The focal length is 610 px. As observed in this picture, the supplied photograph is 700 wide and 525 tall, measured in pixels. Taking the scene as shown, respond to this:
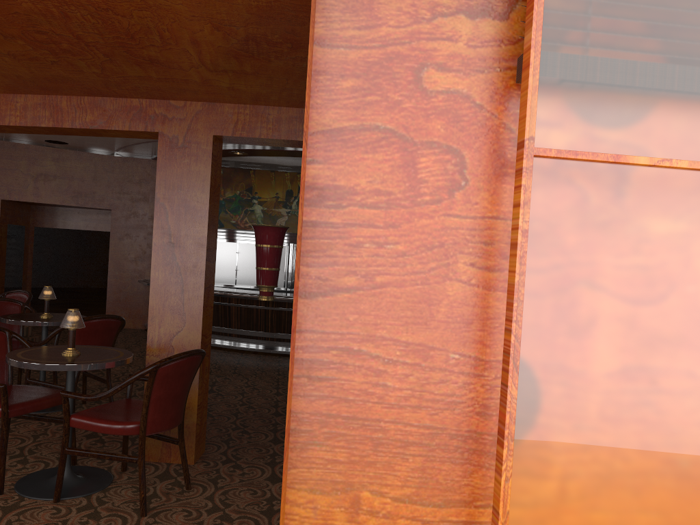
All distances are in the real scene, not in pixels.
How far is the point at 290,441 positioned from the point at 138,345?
9.98m

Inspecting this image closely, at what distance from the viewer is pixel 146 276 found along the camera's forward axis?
12.7 m

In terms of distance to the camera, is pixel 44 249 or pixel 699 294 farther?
pixel 44 249

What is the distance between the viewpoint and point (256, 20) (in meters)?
2.37

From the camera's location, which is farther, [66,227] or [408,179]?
[66,227]

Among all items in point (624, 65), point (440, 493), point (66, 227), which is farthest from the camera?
point (66, 227)

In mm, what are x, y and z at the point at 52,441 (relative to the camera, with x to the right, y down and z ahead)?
(-1988, 1140, 4057)

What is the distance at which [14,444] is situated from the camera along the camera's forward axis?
3.94 metres

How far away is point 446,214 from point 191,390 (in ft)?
9.40

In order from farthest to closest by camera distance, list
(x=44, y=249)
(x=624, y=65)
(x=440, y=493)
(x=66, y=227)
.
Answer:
1. (x=44, y=249)
2. (x=66, y=227)
3. (x=440, y=493)
4. (x=624, y=65)

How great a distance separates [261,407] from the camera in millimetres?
5301

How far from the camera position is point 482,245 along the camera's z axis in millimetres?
1319

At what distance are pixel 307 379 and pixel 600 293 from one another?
2.09 ft

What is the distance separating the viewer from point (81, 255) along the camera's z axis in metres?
23.8

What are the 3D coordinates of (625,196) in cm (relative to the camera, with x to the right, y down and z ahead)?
(56, -15, 124)

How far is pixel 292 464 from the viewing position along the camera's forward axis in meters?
1.31

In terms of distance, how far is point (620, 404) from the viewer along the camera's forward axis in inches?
49.3

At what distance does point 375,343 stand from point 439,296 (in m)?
0.17

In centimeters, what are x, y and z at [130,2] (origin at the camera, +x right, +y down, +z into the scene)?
(-82, -100, 227)

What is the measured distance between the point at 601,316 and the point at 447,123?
52cm

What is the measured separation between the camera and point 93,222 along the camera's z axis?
13.0 meters

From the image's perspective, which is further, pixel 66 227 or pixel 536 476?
pixel 66 227

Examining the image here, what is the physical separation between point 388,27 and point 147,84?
2.49 metres
